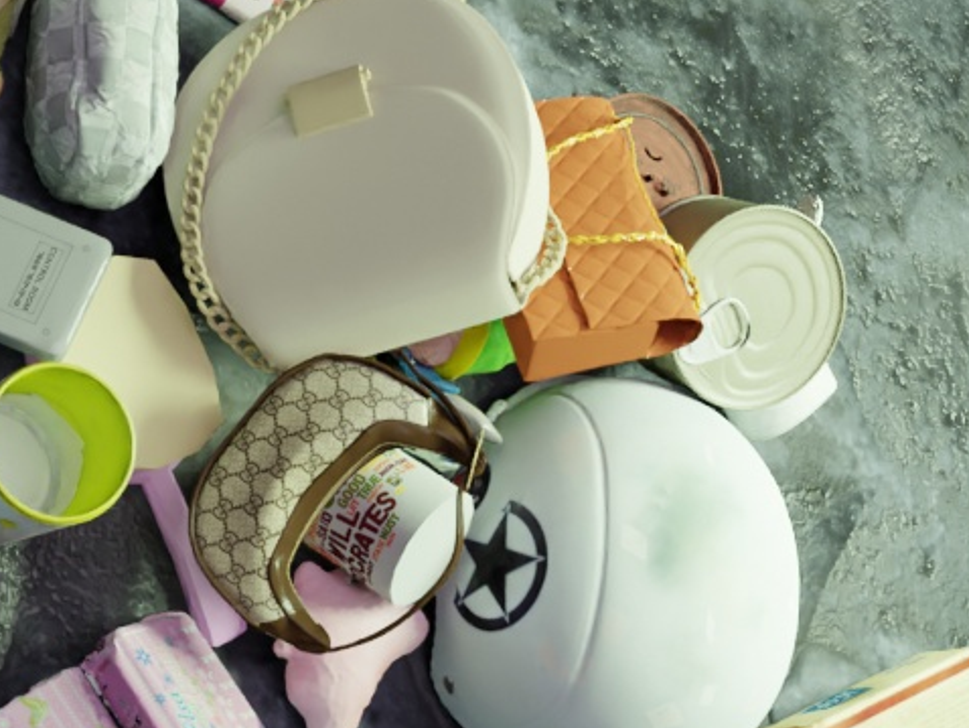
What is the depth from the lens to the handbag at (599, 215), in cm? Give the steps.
Edges: (601, 96), (601, 368)
True size across the view ≈ 16.2 cm
Size in the image = 368 − 96 = 272 px
Focal length ≈ 1860 px
Depth = focal length × true size / size in the image = 1860 × 16.2 / 272 = 110.8 cm
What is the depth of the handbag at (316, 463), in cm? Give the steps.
Edges: (404, 371), (264, 633)
True size across the view ≈ 16.1 cm
Size in the image = √((404 − 264)² + (633 − 371)²) = 297 px
Depth = focal length × true size / size in the image = 1860 × 16.1 / 297 = 100.8 cm
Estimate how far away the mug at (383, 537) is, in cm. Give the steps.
Edges: (435, 467), (352, 580)
True size across the view ≈ 8.2 cm
Size in the image = √((435 − 352)² + (580 − 467)²) = 140 px
Depth = focal length × true size / size in the image = 1860 × 8.2 / 140 = 108.9 cm
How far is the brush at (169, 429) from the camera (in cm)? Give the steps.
Edges: (83, 313), (244, 629)
True size across the view ≈ 19.9 cm
Size in the image = √((244 − 83)² + (629 − 313)²) = 355 px
Depth = focal length × true size / size in the image = 1860 × 19.9 / 355 = 104.3 cm
